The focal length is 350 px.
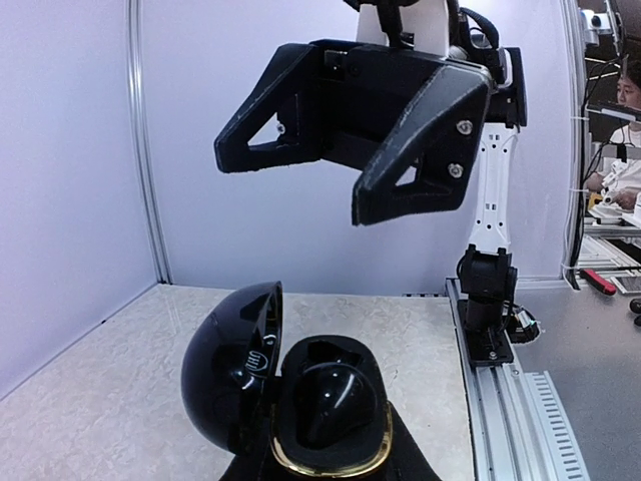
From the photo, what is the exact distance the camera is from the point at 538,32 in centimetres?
55.0

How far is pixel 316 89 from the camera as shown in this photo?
178 millimetres

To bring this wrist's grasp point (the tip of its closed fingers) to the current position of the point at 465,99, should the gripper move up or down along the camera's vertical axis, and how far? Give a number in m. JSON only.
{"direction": "up", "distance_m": 0.105}

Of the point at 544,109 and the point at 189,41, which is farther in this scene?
the point at 189,41

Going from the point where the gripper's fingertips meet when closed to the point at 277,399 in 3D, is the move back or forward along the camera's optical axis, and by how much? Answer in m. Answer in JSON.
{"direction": "back", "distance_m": 0.018}

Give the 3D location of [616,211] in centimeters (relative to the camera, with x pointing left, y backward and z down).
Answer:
(-114.6, -103.7, -11.4)

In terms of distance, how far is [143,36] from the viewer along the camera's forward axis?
73.7cm

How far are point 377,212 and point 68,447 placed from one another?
1.624 ft

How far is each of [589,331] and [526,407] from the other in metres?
0.245

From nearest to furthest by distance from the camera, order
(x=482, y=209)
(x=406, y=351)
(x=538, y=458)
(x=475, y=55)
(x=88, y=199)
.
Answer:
(x=475, y=55)
(x=538, y=458)
(x=482, y=209)
(x=406, y=351)
(x=88, y=199)

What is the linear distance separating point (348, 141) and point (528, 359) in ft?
1.515

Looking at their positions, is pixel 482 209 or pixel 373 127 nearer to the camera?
pixel 373 127

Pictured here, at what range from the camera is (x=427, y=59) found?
13.8 centimetres

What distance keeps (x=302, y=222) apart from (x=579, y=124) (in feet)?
2.134

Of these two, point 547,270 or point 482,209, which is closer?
point 482,209

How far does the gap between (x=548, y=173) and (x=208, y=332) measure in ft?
2.539

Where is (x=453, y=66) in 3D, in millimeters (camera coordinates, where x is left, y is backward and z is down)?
(-55, -129, -73)

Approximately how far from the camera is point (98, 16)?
1.978 feet

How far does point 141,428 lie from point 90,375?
0.186 metres

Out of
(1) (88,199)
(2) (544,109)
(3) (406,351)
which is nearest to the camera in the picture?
(3) (406,351)

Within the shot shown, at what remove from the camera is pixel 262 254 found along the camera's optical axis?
0.847 metres

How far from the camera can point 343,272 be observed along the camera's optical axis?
814 millimetres

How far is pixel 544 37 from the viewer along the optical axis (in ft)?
1.804

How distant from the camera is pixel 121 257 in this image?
0.777m

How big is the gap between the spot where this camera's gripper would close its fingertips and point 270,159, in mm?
116

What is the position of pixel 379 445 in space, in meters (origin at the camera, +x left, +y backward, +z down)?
(-0.012, -0.064, 0.042)

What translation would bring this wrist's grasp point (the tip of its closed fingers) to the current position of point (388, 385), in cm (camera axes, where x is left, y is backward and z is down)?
(-9.0, -35.8, 14.6)
